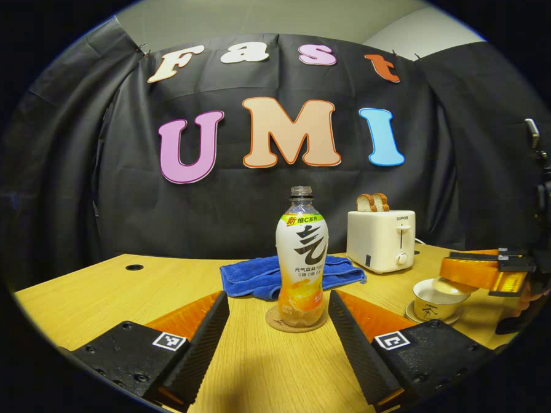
(1) Tell me how far into the scene the white toaster near (381, 241) sits, measured from the camera. Round it.
Solution: The white toaster near (381, 241) is at a depth of 38 centimetres.
(2) Is the blue towel near (262, 276) less than 60 centimetres out from the lens?
Solution: yes
(3) Is the wooden table near (133, 290) more in the foreground than the round coaster near (280, 322)?
Solution: no
(4) distance camera the point at (401, 283)
Round it.
Solution: The distance between the camera and the point at (401, 283) comes out to 31 centimetres.
(5) The point at (257, 354) and the point at (432, 202): which of them is farther from the lens?
Solution: From the camera's viewpoint, the farther of the point at (257, 354) and the point at (432, 202) is the point at (432, 202).
(6) Is the point at (420, 88) nearer the camera than the point at (403, 284) is?
Solution: no
(7) Can you measure the wooden table near (133, 290) to the point at (257, 354)? Round it.
Solution: The direct distance between the wooden table near (133, 290) and the point at (257, 354) works out to 30 centimetres.
